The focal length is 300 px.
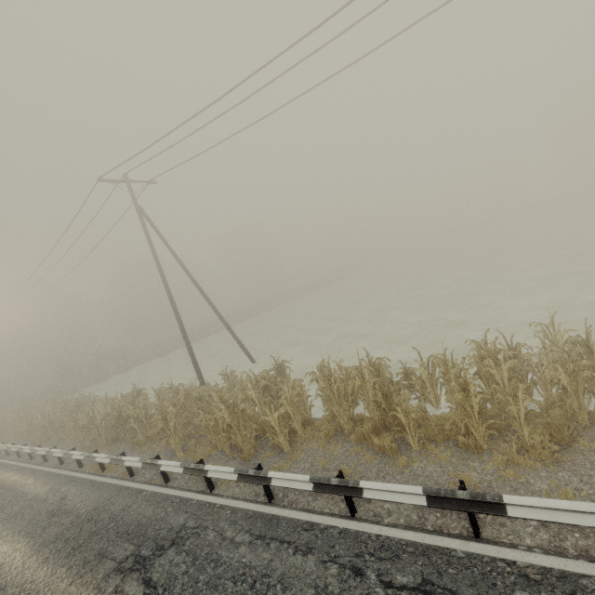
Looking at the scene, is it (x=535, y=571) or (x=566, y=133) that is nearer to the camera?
(x=535, y=571)

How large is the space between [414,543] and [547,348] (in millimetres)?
5568

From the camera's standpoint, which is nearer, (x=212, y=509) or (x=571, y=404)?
(x=571, y=404)

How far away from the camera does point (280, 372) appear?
41.3 ft

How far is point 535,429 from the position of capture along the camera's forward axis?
551 centimetres

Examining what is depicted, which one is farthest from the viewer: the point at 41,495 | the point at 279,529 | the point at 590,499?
the point at 41,495

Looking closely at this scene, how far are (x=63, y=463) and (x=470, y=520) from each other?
1594 centimetres

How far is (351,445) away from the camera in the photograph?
7523mm

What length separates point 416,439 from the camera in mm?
6496

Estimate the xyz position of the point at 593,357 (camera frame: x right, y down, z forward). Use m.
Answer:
(6.35, 1.29, 6.38)

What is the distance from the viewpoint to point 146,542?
20.9 feet

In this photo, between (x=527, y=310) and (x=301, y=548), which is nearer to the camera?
(x=301, y=548)

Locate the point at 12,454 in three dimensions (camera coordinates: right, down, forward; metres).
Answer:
(-16.64, 9.15, 17.38)

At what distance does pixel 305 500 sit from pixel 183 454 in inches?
217

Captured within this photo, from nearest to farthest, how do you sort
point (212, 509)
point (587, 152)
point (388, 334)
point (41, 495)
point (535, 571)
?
1. point (535, 571)
2. point (212, 509)
3. point (41, 495)
4. point (388, 334)
5. point (587, 152)

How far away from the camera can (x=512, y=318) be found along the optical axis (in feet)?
43.6
